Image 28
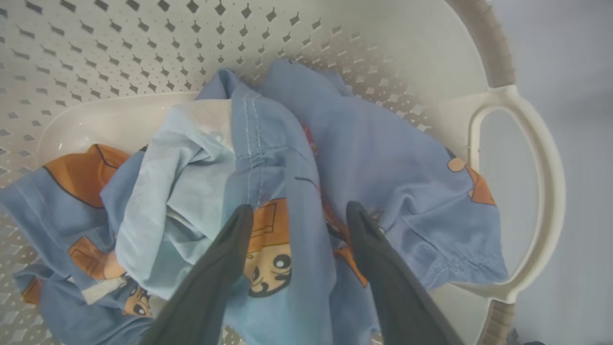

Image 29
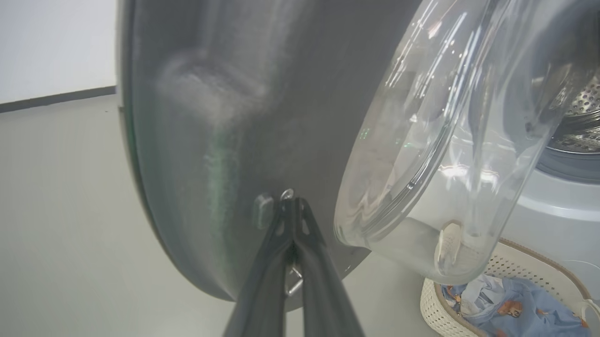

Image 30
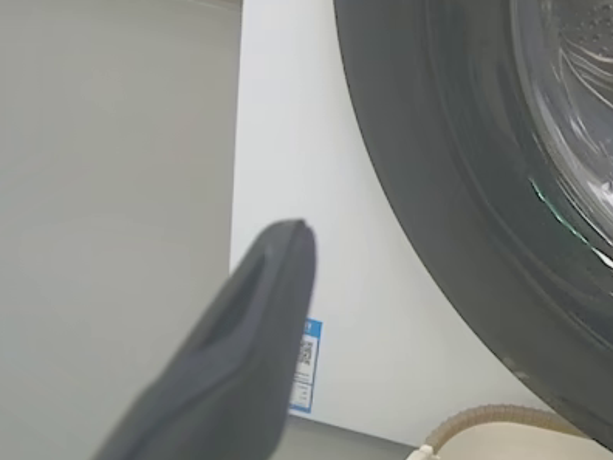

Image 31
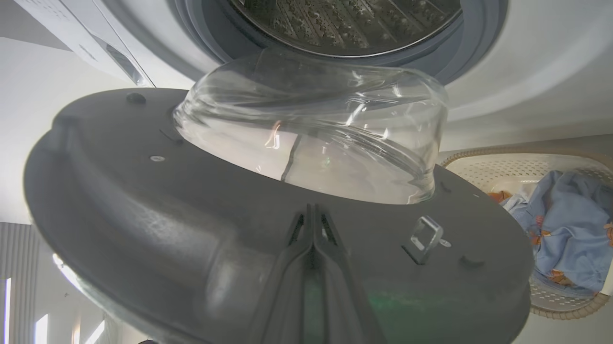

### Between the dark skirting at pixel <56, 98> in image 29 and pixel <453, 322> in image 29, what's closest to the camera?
Between the dark skirting at pixel <56, 98> in image 29 and pixel <453, 322> in image 29, the one more in the foreground is pixel <453, 322> in image 29.

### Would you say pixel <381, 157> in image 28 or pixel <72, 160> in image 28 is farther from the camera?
Of pixel <381, 157> in image 28 and pixel <72, 160> in image 28, the one sitting further away is pixel <72, 160> in image 28.

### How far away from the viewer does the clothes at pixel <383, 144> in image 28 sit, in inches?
The picture puts the clothes at pixel <383, 144> in image 28 at a depth of 5.1 in.

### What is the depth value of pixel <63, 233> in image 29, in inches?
Pixel <63, 233> in image 29 has a depth from the camera of 24.1 in.

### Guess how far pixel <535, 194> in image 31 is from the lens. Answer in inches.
Measured from the camera, pixel <535, 194> in image 31 is 16.6 in away.

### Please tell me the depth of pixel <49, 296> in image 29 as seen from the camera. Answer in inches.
The distance between the lens and pixel <49, 296> in image 29 is 19.6 in.

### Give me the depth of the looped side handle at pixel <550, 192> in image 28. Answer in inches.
Relative to the camera, the looped side handle at pixel <550, 192> in image 28 sits at a depth of 4.3 in.

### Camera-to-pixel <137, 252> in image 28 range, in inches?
Looking through the camera, pixel <137, 252> in image 28 is about 5.5 in away.

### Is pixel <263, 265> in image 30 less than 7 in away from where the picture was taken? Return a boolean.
True

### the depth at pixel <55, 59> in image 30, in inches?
In camera coordinates, pixel <55, 59> in image 30 has a depth of 46.2 in.

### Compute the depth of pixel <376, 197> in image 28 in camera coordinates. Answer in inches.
The distance between the lens and pixel <376, 197> in image 28 is 5.1 in.

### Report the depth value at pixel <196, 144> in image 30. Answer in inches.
The distance between the camera and pixel <196, 144> in image 30 comes out to 40.4 in.

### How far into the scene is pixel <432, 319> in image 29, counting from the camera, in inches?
From the lens, pixel <432, 319> in image 29 is about 18.8 in away.

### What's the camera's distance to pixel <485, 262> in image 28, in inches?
Pixel <485, 262> in image 28 sits 5.1 in from the camera.

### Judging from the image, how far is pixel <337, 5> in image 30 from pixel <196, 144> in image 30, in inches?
Pixel <337, 5> in image 30 and pixel <196, 144> in image 30 sit about 24.7 in from each other.

